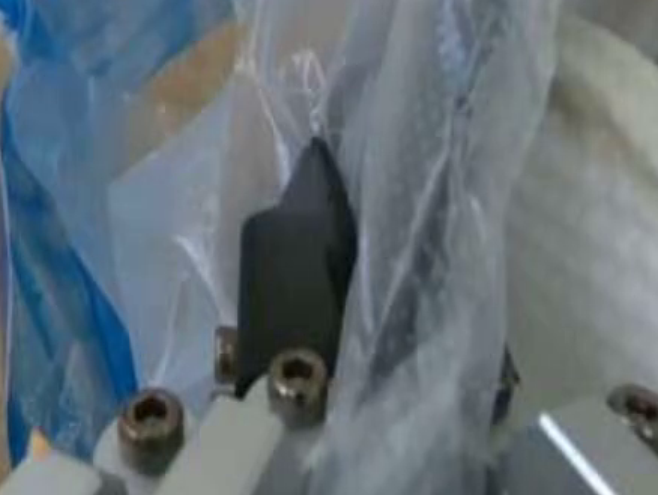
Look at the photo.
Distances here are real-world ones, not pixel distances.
Query: how far apart pixel (475,453) and pixel (302,286)
Result: It comes to 33 mm.
Query: What is the depth value of pixel (439,179)?
Result: Pixel (439,179) sits about 104 mm away.
Query: How much depth separates pixel (475,453) from pixel (319,83)?
Result: 47 mm more distance.
